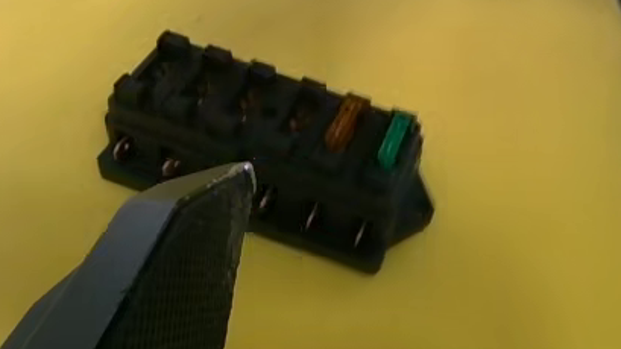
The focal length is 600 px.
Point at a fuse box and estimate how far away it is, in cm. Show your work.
Location: (264, 150)
Edge pixels: (112, 92), (433, 209)
Size in the image = √((433 − 112)² + (209 − 92)²) = 342 px
Physical size ≈ 10.2 cm
Depth = focal length × physical size ÷ size in the image = 600 × 10.2 ÷ 342 = 17.9 cm
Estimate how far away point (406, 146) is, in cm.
17.5
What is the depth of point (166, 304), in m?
0.067
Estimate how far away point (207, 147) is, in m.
0.170
